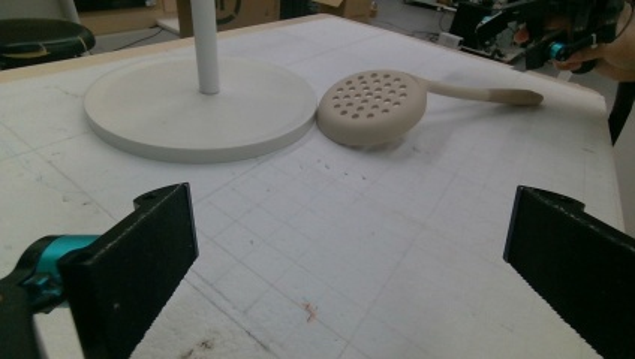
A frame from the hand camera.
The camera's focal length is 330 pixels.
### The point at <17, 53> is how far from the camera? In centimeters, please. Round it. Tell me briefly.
88 cm, roughly.

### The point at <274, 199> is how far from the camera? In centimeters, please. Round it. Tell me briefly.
22 cm, roughly.

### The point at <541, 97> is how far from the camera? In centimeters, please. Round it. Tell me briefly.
43 cm, roughly.

